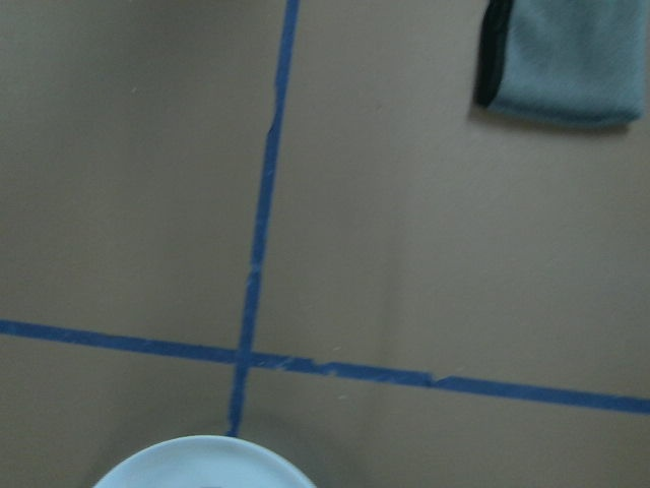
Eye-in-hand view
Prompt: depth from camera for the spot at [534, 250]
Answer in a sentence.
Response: Relative to the camera, the spot at [534, 250] sits at a depth of 34.6 centimeters.

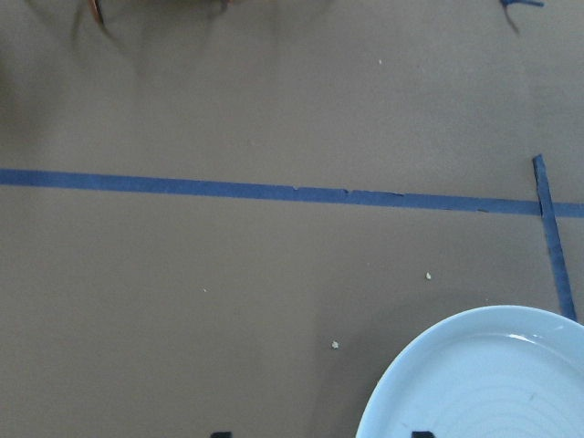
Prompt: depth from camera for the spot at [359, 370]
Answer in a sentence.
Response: Relative to the camera, the spot at [359, 370] sits at a depth of 22.5 centimeters.

